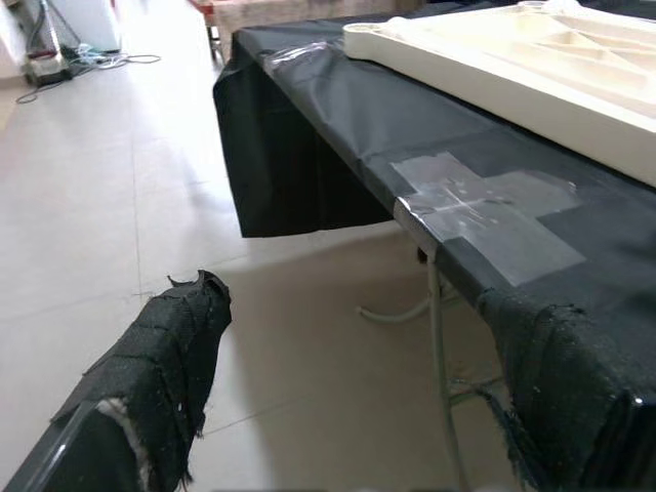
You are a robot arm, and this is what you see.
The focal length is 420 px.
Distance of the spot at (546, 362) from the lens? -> 0.08 metres.
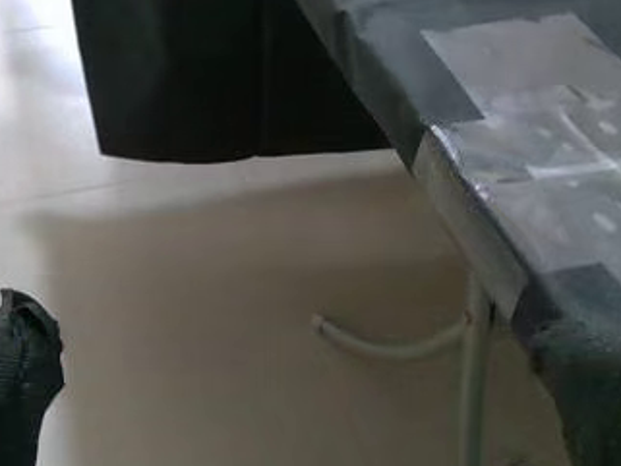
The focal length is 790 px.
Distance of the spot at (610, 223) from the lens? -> 0.18 metres.
